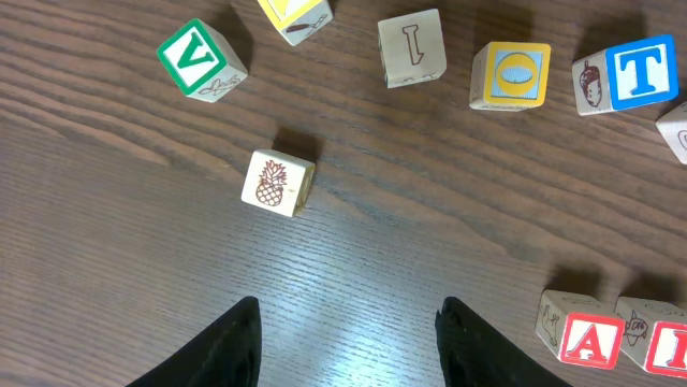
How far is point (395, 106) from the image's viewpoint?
0.206m

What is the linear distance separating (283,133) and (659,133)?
0.216 metres

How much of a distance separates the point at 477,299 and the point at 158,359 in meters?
0.224

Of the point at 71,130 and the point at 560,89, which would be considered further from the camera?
the point at 71,130

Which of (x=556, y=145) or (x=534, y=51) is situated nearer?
(x=534, y=51)

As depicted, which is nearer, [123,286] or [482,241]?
[482,241]

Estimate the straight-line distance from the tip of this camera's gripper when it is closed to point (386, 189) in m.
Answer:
0.127

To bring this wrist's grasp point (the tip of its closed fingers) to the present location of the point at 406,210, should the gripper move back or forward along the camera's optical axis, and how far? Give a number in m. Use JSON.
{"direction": "forward", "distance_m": 0.119}

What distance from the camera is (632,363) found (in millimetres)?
214

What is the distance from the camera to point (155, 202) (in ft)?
0.754

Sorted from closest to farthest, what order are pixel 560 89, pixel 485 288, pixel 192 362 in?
pixel 192 362, pixel 560 89, pixel 485 288

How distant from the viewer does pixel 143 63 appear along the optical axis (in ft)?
0.713

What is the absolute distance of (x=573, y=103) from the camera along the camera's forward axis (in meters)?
0.197

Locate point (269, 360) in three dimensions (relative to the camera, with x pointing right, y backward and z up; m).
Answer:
(-0.052, -0.238, -0.114)

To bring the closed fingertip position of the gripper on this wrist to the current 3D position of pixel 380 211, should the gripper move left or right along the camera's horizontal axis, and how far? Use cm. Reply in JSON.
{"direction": "right", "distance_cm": 2.2}

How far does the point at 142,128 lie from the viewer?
22.3 cm

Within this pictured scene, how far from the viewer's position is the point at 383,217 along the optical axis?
0.216 m

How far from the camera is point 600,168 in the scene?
0.200 meters

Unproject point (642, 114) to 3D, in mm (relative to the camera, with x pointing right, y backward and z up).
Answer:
(166, -194, 45)

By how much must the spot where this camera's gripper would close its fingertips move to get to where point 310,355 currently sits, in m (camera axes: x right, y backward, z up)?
(-0.023, -0.139, -0.075)

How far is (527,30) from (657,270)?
0.160 m

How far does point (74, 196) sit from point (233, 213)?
113 millimetres

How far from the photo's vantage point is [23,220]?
0.241m

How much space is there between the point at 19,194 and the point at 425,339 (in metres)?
0.293

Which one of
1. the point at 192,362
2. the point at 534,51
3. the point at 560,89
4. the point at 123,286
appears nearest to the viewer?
the point at 192,362

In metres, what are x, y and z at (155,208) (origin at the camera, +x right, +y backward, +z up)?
(-0.127, -0.230, -0.009)

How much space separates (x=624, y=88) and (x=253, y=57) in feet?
0.647
